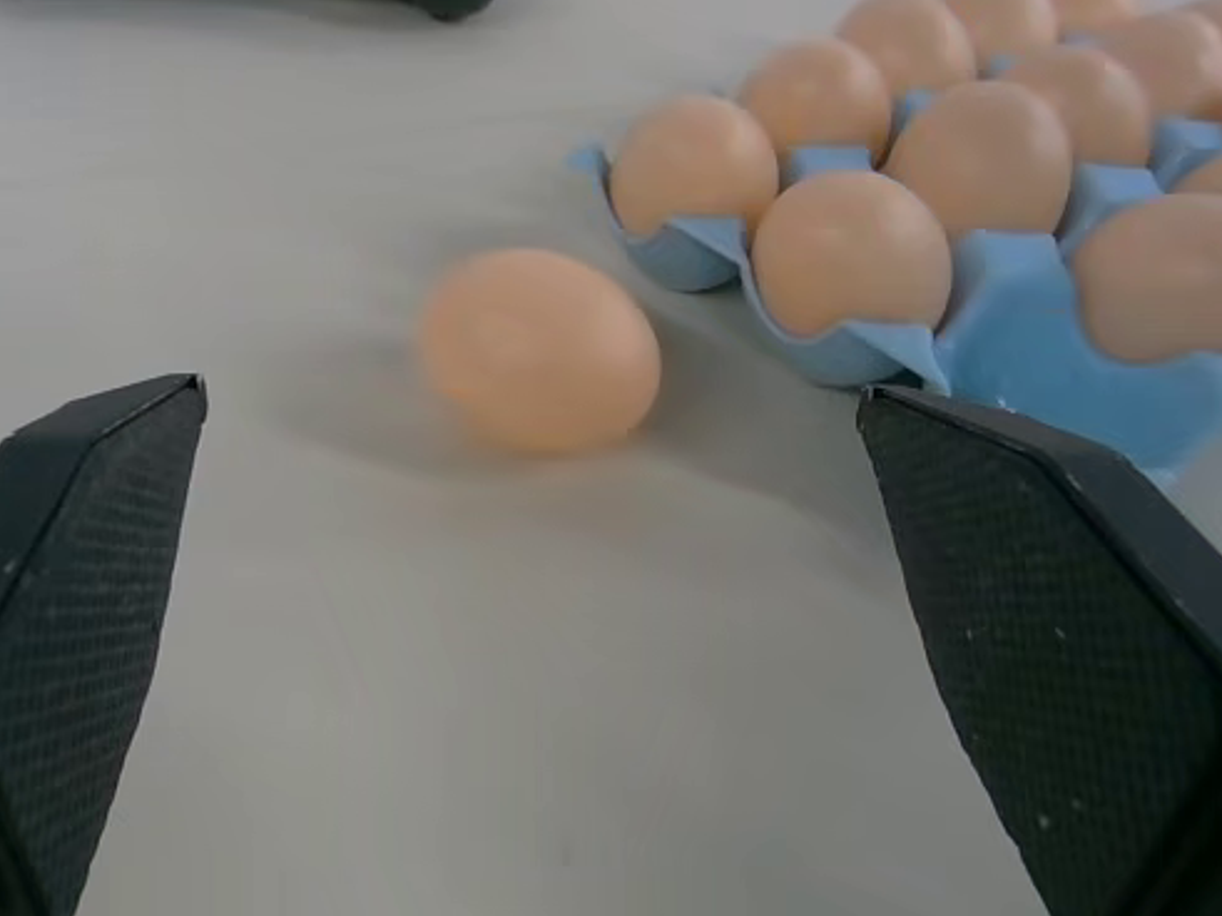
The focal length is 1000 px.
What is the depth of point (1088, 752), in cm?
6.7
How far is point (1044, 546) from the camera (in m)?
0.072
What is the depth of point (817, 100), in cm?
23.5
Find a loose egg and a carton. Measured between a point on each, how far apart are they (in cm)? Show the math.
Loose egg: pixel (538, 344), depth ≈ 17.8 cm
Carton: pixel (1031, 319), depth ≈ 19.1 cm
Gap in the image plane ≈ 9.7 cm
Depth gap = 19.1 - 17.8 = 1.3 cm
Total distance = √(gap in the image plane² + depth gap²) = √(9.7² + 1.3²) = 9.8 cm
